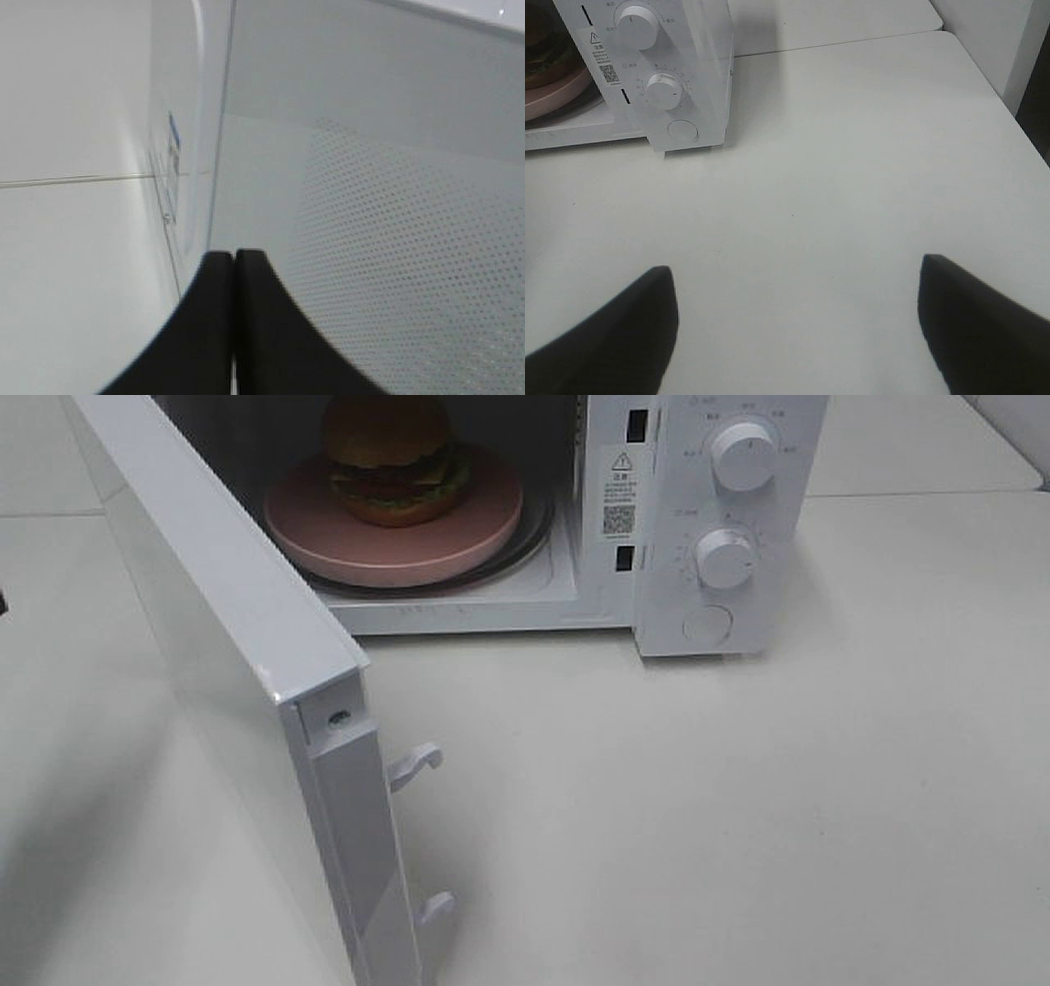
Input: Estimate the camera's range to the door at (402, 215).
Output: roughly 172 mm
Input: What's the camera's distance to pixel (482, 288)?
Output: roughly 162 mm
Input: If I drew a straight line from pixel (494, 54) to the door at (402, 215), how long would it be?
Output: roughly 56 mm
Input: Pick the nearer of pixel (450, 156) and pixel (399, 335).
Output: pixel (450, 156)
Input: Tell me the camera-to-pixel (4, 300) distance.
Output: roughly 352 mm
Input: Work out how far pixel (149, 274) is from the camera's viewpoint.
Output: roughly 386 mm
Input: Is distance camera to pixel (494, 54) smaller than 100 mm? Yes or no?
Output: no
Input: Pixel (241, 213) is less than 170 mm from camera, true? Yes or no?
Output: no
